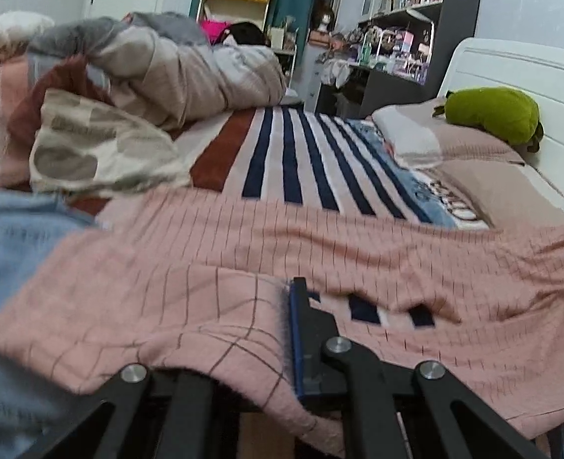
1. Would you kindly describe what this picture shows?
A black gripper is by a pink checked garment lying on a bed with striped bedding, with pillows, piled bedding and a cluttered dark shelf unit beyond.
2. At what distance from the camera does point (x=192, y=61) appear? No need to be exact.
694 mm
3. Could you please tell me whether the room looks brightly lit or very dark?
Fairly brightly lit
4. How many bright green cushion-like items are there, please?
One
5. What distance is the point at pixel (x=332, y=249) from the camera at? No need to be exact.
380 mm
6. Is point (x=211, y=204) in front of point (x=108, y=3), as seen from the camera? (Y/N)
Y
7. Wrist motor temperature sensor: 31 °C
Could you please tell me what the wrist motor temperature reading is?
31 °C
